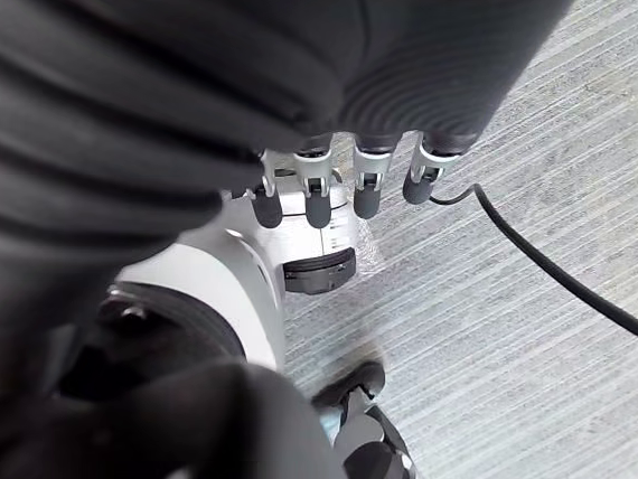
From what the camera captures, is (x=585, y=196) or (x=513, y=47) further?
(x=585, y=196)

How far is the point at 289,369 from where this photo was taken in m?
0.716

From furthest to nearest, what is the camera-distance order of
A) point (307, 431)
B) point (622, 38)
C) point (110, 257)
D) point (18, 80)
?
point (622, 38)
point (307, 431)
point (110, 257)
point (18, 80)

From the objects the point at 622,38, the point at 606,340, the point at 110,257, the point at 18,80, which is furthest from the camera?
the point at 606,340

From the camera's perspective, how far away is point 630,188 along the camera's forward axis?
657 millimetres

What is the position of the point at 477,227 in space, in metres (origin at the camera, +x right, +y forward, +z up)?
(0.310, 0.663, 0.023)

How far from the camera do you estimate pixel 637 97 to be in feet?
2.039

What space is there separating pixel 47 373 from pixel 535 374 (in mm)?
891

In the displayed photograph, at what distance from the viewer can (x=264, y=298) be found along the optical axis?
0.226m

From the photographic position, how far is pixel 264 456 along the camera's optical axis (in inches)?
2.82

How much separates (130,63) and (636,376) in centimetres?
108.0

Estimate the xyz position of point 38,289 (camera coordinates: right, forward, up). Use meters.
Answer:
(-0.059, 0.071, -0.011)

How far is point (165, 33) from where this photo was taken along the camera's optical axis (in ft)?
0.158

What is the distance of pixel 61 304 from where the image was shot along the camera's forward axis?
78 millimetres

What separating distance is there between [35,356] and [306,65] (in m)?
0.091

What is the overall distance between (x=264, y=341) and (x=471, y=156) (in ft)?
1.896

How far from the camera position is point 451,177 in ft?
2.095

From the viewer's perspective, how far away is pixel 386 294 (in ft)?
2.251

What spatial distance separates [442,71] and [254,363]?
0.086m

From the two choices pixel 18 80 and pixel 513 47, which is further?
pixel 513 47

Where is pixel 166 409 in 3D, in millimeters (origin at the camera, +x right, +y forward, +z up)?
(-33, 72, -36)

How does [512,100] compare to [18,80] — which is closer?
[18,80]

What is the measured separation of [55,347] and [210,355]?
58mm
